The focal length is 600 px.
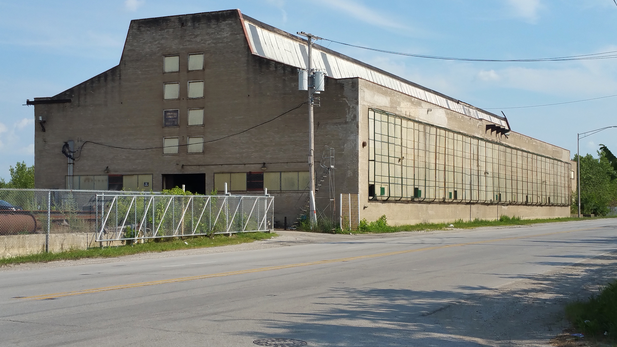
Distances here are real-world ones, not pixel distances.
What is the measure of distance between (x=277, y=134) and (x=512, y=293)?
2852 cm

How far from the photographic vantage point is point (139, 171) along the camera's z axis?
42469 mm

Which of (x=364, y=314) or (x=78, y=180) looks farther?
(x=78, y=180)

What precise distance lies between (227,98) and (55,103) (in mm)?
14156

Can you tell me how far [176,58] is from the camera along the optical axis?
42.0 meters

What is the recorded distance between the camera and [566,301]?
1070 centimetres

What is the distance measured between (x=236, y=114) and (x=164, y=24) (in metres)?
8.66

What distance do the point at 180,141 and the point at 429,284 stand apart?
1253 inches

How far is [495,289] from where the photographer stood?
38.4 ft

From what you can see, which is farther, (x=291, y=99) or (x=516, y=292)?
(x=291, y=99)

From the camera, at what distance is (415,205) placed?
4366cm

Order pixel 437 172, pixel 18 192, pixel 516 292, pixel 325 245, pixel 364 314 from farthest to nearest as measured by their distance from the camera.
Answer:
1. pixel 437 172
2. pixel 325 245
3. pixel 18 192
4. pixel 516 292
5. pixel 364 314

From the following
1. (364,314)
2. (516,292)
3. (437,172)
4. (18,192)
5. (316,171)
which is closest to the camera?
(364,314)

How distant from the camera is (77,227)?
71.9ft

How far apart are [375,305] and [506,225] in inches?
1764

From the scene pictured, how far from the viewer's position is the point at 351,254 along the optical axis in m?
19.5

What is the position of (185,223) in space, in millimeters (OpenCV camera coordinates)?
(-5476, 2227, 26734)

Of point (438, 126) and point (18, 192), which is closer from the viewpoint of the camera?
point (18, 192)

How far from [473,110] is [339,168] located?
3396cm

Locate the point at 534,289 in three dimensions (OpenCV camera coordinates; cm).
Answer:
(446, 229, 1184)

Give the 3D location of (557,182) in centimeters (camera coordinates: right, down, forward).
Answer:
(3265, 121, 7875)

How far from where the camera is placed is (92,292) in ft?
36.5

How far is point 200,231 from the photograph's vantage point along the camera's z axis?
27.5m
